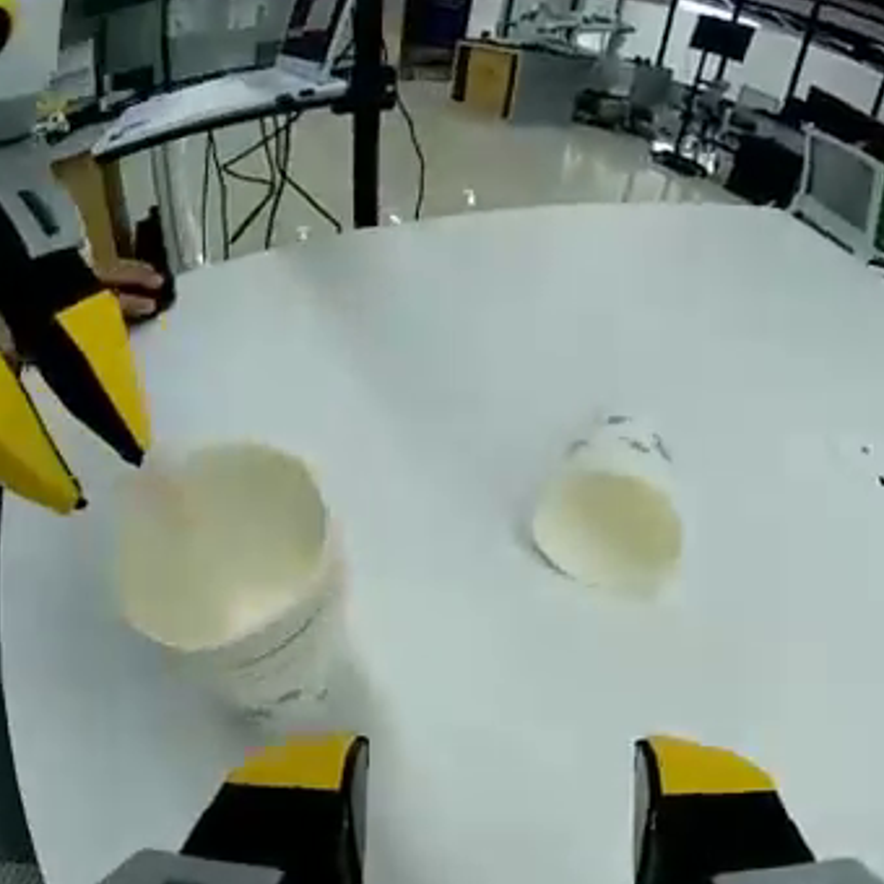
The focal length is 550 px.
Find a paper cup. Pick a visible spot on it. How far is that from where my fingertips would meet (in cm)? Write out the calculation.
Where the fingertips would meet: at (542, 695), depth ≈ 12.8 cm
Paper cup: at (607, 518), depth ≈ 25.5 cm
Ahead = object depth - fingertip depth = 25.5 - 12.8 = 12.7 cm
Right of the fingertips ≈ 4.1 cm
Down from the fingertips ≈ -3.4 cm
Total distance = √(ahead² + right² + down²) = √(12.7² + 4.1² + (-3.4)²) = 13.8 cm
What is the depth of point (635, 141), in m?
4.271
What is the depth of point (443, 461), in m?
0.323
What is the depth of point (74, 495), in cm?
10.2
